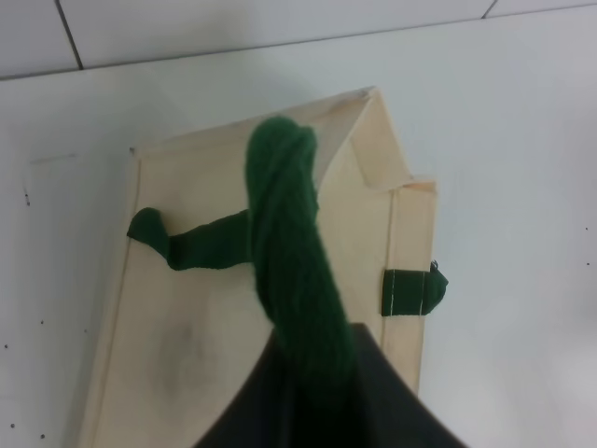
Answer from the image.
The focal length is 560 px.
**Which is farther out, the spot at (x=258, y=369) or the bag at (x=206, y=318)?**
The bag at (x=206, y=318) is deeper.

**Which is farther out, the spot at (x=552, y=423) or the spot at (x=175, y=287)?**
The spot at (x=552, y=423) is deeper.

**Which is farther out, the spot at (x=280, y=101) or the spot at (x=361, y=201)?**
The spot at (x=280, y=101) is deeper.

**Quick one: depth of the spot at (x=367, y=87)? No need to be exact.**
Maybe 20 inches.

